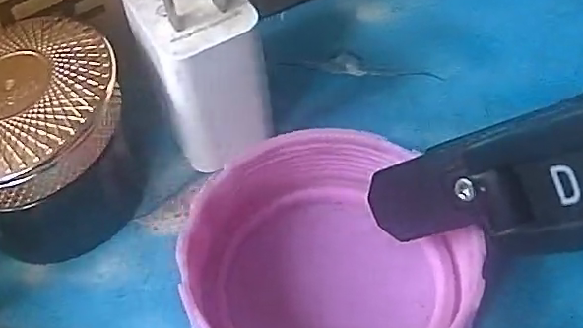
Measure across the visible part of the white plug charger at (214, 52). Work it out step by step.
Real span ≈ 2.8 cm
Edge pixels: (157, 77), (257, 35)
Span in the image = √((257 - 157)² + (77 - 35)²) = 108 px
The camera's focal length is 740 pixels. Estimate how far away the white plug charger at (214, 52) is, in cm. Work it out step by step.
Depth = focal length × real span / span in the image = 740 × 2.8 / 108 = 19.2 cm
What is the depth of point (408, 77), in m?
0.24
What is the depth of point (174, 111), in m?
0.19
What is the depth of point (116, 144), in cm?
18.7
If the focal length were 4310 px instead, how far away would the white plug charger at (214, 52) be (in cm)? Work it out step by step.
Depth = focal length × real span / span in the image = 4310 × 2.8 / 108 = 111.7 cm
